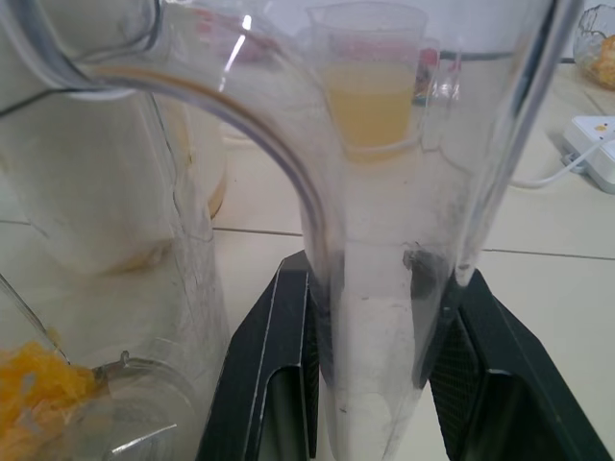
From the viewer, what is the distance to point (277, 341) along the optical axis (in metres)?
0.064

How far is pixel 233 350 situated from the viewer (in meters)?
0.061

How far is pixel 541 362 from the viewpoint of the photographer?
2.49 inches

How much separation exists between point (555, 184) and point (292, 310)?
0.309m

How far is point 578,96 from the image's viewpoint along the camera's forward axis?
428mm

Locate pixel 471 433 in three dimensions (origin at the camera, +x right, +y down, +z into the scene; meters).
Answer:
(0.030, 0.036, 0.066)

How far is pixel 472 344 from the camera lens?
0.064 meters

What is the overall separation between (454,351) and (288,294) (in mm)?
32

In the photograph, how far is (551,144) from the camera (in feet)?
1.128

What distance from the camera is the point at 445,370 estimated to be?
0.073 meters

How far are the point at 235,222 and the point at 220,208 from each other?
19mm

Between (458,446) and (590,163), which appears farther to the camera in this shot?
(590,163)

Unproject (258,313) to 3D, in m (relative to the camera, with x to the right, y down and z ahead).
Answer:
(-0.008, 0.015, 0.068)

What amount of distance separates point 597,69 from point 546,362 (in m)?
0.520

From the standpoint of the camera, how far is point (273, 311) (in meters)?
0.069

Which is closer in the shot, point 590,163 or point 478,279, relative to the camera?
point 478,279

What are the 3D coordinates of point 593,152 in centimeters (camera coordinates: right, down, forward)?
(23.5, -6.4, 30.1)

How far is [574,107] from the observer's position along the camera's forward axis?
0.408m

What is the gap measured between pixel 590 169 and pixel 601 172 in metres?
0.010
